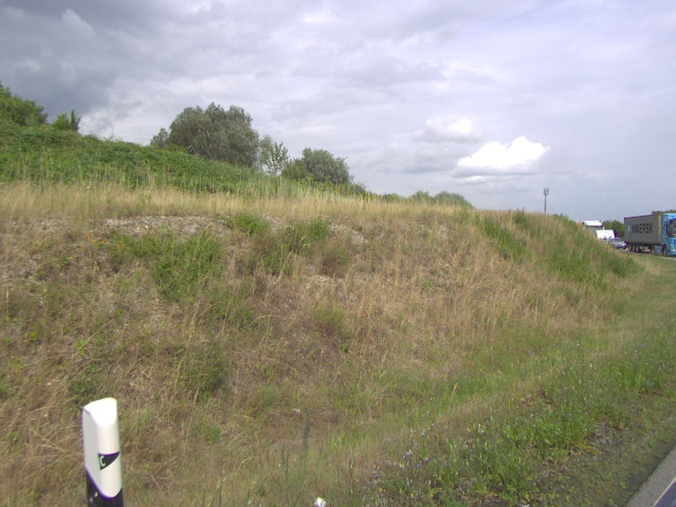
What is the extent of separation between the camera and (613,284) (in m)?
14.9

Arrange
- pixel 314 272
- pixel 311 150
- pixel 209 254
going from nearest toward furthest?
pixel 209 254, pixel 314 272, pixel 311 150

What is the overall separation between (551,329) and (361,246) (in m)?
4.23

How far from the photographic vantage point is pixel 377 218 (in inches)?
473

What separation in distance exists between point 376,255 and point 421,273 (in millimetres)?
983

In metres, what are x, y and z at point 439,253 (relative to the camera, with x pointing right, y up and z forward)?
(2.39, -0.01, 11.34)

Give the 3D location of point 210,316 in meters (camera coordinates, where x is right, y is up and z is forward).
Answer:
(-1.61, -0.76, 5.89)

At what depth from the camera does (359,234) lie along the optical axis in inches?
412

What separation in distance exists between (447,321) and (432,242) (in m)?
3.45

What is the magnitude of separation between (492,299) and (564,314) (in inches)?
91.7

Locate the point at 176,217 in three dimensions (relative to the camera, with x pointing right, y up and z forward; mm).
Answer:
(-2703, 580, 7787)

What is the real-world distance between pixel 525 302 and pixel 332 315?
6.26m

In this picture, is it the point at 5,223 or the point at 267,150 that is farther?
the point at 267,150

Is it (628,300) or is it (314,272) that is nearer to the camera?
(314,272)

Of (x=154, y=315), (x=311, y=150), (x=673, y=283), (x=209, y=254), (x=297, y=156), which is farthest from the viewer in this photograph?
(x=311, y=150)

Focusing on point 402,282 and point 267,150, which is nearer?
point 402,282

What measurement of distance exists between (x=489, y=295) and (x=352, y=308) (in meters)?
4.44

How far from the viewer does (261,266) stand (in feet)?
24.2

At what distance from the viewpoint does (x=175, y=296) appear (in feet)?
19.9

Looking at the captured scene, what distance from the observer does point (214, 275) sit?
6634mm

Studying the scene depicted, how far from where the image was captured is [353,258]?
30.0ft

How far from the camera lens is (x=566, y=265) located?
15193 millimetres

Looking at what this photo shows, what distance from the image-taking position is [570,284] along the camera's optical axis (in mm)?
14272
